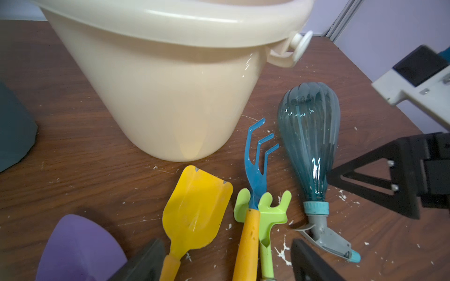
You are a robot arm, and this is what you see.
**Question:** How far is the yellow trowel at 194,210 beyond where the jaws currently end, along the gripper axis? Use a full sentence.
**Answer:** Only counting the approach direction, the yellow trowel at 194,210 is forward of the fingertip plane by 8.3cm.

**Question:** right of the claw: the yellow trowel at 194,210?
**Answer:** No.

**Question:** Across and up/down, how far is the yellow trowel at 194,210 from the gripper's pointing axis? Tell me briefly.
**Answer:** Go 3.8cm left and 6.3cm down.

